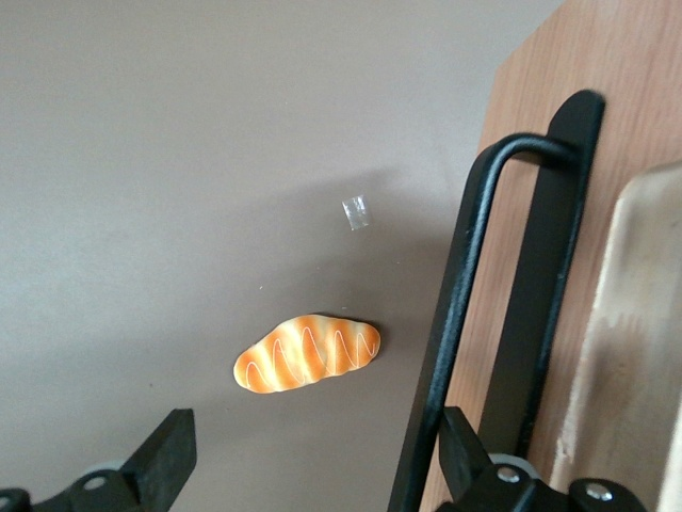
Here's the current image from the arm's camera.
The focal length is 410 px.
### A curtain drawn sideways across the camera's view hides the handle bar sooner than the orange toy croissant. Was it drawn from the right or left?
right

### If the orange toy croissant is nudged a bit to the left in the camera view, does the horizontal gap between it and the handle bar shrink?
no

